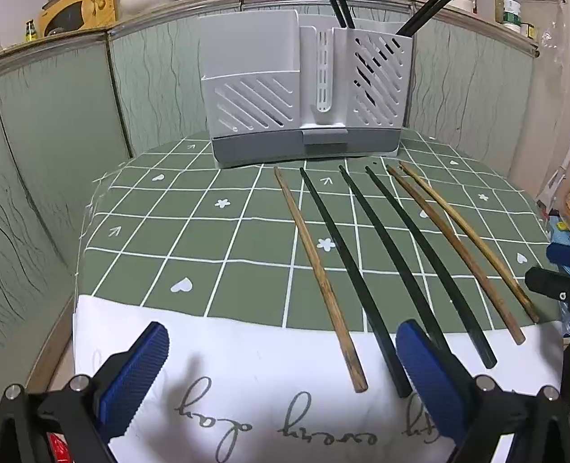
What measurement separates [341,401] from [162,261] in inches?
6.29

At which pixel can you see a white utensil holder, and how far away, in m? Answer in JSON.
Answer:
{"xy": [303, 98], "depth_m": 0.284}

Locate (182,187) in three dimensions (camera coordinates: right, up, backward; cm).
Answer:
(-11.1, 4.9, -28.6)

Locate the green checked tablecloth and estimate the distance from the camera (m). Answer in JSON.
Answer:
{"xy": [235, 237], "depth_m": 0.218}

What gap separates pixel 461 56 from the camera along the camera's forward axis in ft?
1.740

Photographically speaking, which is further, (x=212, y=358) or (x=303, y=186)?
(x=303, y=186)

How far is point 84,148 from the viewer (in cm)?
63.3

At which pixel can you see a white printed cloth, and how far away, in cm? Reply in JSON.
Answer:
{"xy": [258, 421], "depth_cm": 11.0}

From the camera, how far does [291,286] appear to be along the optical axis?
0.588 ft

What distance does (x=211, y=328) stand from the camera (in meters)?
0.154

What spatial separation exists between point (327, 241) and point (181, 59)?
2.458 ft

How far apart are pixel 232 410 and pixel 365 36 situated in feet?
1.123

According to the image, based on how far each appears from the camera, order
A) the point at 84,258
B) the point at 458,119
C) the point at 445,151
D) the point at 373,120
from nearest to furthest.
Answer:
the point at 84,258
the point at 373,120
the point at 445,151
the point at 458,119

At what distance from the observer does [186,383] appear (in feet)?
0.407

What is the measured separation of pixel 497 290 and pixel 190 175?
0.328 meters

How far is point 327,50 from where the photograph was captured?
249 millimetres

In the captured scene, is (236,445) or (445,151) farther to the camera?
(445,151)

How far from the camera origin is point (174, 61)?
65.4 cm

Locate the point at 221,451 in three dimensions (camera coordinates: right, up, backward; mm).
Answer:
(-30, -102, -97)

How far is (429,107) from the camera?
64.8cm
